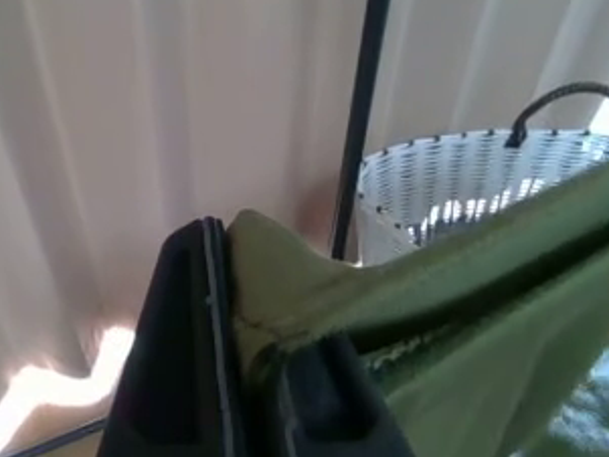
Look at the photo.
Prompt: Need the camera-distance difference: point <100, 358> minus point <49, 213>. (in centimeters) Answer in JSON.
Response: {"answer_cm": 25}

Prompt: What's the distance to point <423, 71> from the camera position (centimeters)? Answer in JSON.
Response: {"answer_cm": 109}

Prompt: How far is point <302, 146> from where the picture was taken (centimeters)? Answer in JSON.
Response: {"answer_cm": 105}

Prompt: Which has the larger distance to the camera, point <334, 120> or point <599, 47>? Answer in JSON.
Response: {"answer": "point <599, 47>"}

